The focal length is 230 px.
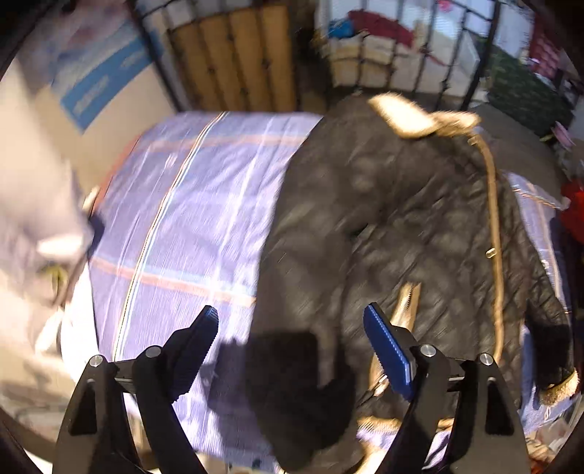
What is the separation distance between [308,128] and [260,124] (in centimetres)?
11.1

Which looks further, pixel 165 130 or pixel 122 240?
pixel 165 130

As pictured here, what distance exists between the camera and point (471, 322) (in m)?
0.214

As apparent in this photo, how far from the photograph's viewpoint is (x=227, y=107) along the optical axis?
857 millimetres

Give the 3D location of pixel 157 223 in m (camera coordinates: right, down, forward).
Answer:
(-0.260, -0.044, 0.381)

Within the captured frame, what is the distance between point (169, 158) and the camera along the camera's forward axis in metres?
0.452

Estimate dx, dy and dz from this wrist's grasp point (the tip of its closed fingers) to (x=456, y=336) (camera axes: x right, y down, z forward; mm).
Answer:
(205, 77, 77)

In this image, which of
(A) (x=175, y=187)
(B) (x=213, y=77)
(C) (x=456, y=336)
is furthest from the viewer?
(B) (x=213, y=77)

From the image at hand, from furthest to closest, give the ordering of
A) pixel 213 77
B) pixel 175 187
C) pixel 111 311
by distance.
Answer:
pixel 213 77
pixel 175 187
pixel 111 311

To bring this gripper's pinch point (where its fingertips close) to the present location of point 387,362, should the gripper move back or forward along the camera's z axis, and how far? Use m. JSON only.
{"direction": "back", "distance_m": 0.050}

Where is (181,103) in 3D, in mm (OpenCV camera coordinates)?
(-535, -701, 836)

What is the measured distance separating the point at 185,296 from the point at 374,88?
1313 mm

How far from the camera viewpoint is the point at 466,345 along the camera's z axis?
0.198 m

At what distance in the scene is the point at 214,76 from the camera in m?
0.696

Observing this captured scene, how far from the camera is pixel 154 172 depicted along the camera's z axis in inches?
17.35

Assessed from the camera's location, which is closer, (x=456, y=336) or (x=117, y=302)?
(x=456, y=336)

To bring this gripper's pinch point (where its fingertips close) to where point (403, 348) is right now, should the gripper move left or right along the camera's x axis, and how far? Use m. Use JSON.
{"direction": "right", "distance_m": 0.044}

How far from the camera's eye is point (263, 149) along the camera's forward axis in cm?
43.1

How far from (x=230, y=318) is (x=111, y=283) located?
27.1 centimetres

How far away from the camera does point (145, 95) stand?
0.627m

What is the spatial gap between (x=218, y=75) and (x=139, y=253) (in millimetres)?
798

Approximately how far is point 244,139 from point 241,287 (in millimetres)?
325

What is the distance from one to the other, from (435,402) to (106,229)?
1.919 feet

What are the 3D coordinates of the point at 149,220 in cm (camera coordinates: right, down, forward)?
(-28.5, -5.3, 38.6)

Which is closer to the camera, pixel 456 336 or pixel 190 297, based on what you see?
pixel 456 336

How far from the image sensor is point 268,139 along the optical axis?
0.442 m

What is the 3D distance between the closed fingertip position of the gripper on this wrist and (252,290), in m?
0.191
